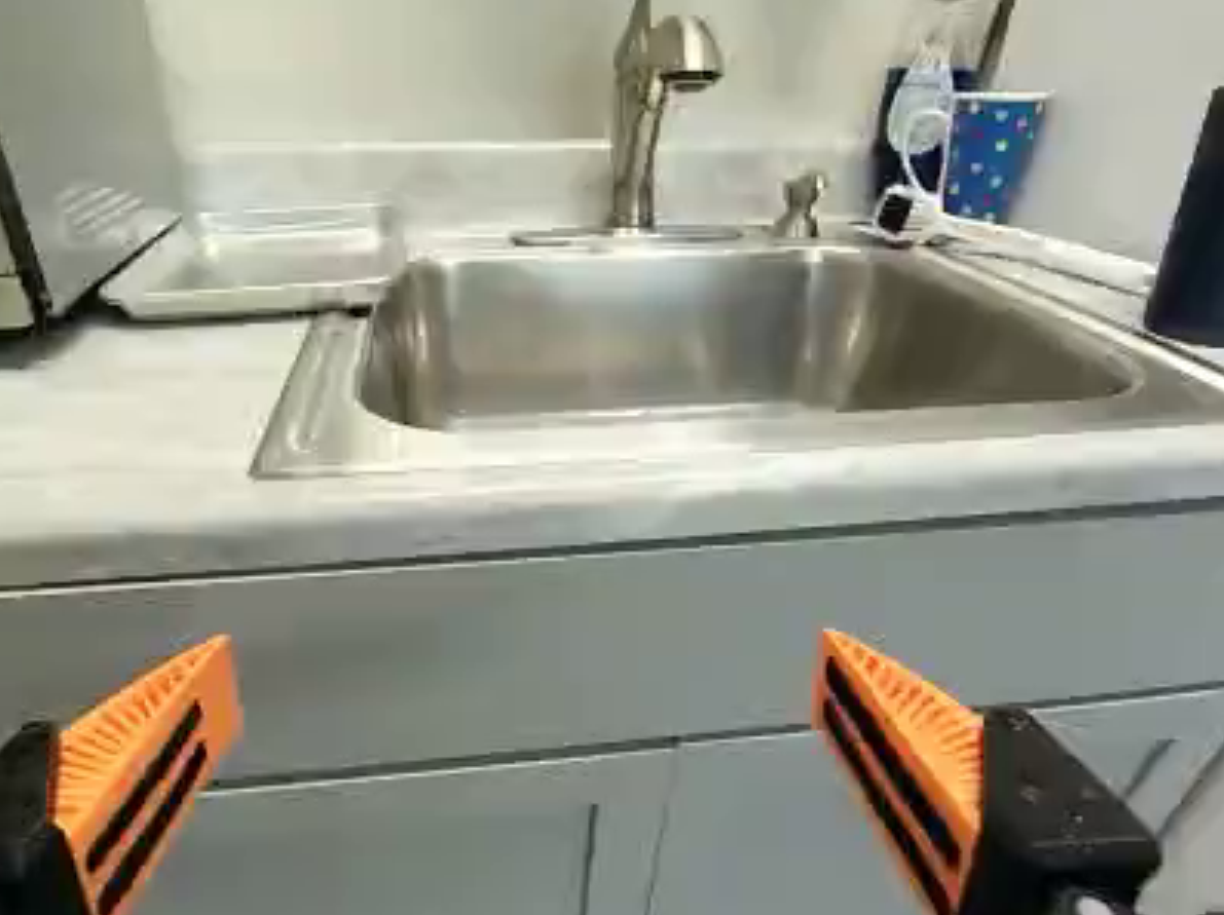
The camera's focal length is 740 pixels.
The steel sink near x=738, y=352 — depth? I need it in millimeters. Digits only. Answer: 833
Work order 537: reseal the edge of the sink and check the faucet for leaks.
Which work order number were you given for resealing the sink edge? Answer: It is work order 537.
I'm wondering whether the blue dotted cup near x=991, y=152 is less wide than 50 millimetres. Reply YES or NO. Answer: NO.
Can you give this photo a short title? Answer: Gripper Facing a Kitchen Sink
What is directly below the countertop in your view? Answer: Grey cabinet fronts
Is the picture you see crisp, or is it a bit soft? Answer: A bit soft and smeared
